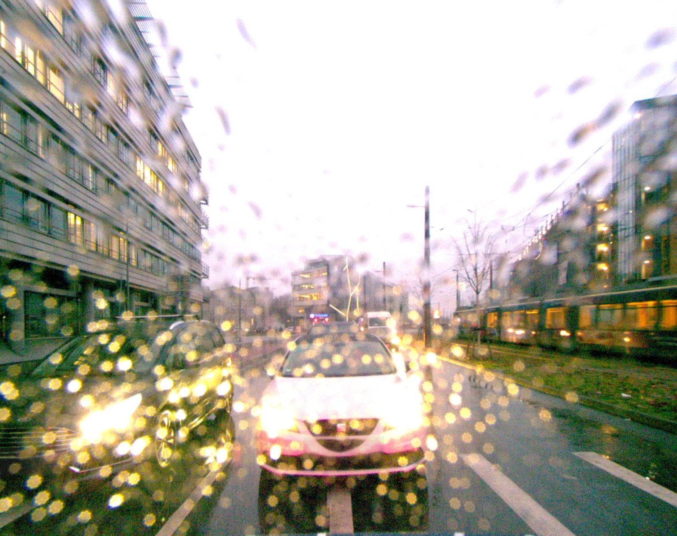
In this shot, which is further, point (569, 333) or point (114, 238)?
point (114, 238)

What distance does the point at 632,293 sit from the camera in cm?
1782

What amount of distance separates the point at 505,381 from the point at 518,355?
1236cm

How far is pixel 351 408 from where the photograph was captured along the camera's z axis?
153 inches

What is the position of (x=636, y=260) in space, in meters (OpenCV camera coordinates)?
(37.80, -0.68, 54.42)

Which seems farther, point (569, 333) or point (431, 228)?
point (431, 228)

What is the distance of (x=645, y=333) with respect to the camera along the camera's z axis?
16.9 meters

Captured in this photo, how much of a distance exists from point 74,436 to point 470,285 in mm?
15787

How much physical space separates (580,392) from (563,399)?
1244 millimetres

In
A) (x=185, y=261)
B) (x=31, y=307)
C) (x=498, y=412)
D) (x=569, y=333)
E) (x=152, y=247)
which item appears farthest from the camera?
(x=185, y=261)

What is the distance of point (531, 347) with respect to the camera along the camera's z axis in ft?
88.1

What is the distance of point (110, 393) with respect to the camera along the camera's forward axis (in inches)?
162

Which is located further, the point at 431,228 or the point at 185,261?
the point at 185,261

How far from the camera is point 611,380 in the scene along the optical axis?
35.6ft

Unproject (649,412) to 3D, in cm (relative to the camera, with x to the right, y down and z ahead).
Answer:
(517, 242, 675)

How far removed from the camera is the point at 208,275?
52524 mm

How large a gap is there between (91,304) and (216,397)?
19.9 m

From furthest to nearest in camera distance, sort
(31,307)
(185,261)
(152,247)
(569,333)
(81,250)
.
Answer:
1. (185,261)
2. (152,247)
3. (569,333)
4. (81,250)
5. (31,307)

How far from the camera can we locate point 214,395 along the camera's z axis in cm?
603

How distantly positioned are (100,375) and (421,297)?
936 inches

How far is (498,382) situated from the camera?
10.6 metres

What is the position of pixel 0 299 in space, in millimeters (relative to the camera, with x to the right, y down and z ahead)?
(-14178, 1305, 16462)

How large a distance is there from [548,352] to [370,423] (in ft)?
76.4
